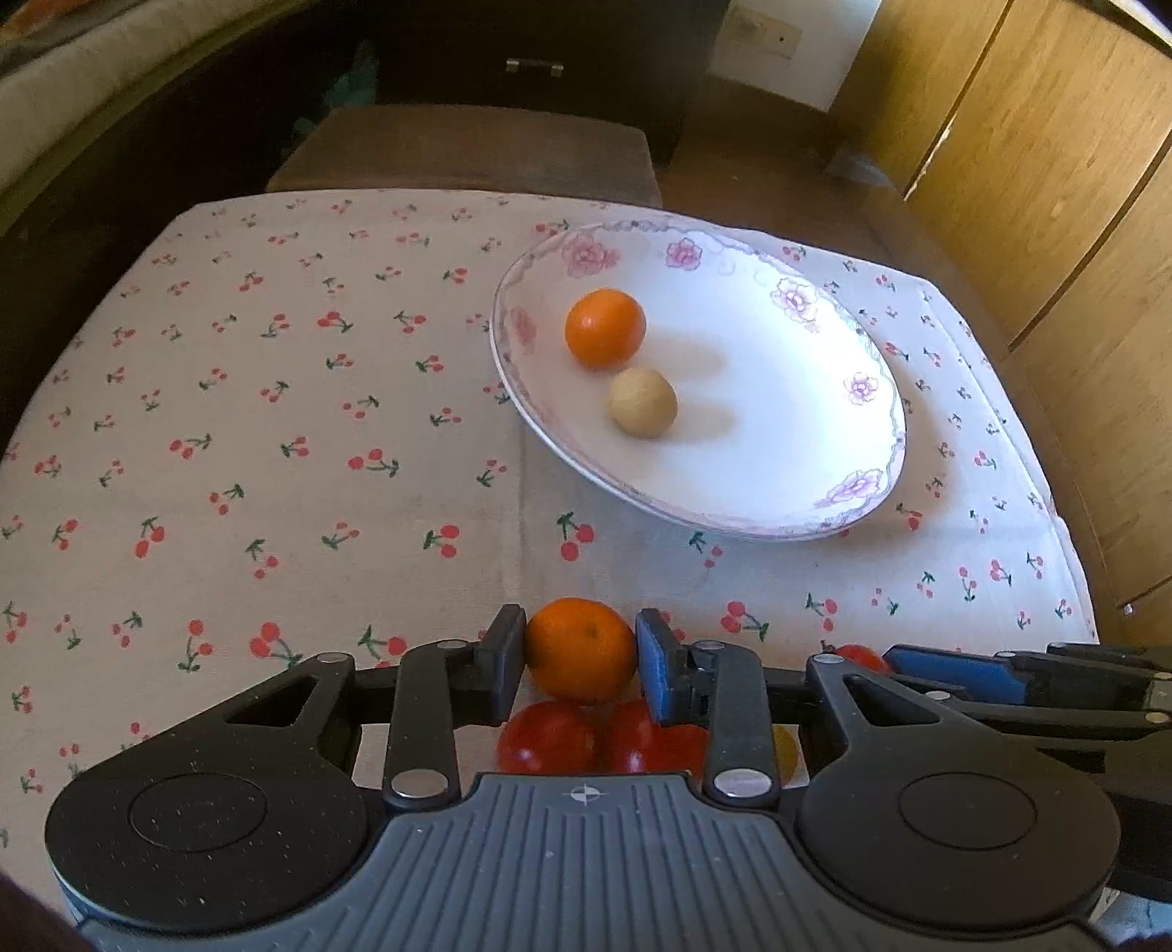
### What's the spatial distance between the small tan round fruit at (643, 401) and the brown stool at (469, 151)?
About 10.6 inches apart.

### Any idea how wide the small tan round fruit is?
About 1.0 inches, judging by the image.

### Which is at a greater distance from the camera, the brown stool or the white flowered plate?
The farther one is the brown stool.

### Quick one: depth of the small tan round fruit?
7.9 inches, roughly.

